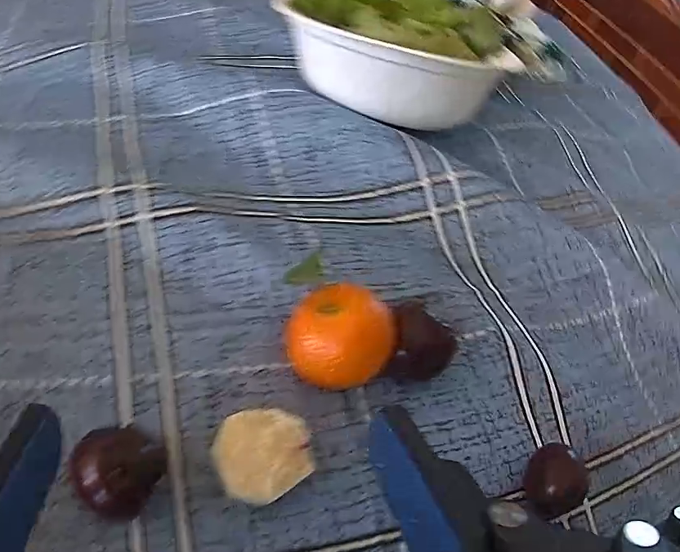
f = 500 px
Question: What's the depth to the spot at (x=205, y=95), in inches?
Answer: 10.2

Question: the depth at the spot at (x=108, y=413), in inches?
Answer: 6.0

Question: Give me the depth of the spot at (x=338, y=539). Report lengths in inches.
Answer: 5.8

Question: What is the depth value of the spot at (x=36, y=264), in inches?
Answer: 7.0

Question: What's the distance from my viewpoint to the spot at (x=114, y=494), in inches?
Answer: 4.8

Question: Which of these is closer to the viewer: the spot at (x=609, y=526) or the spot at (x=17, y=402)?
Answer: spot at (x=17, y=402)

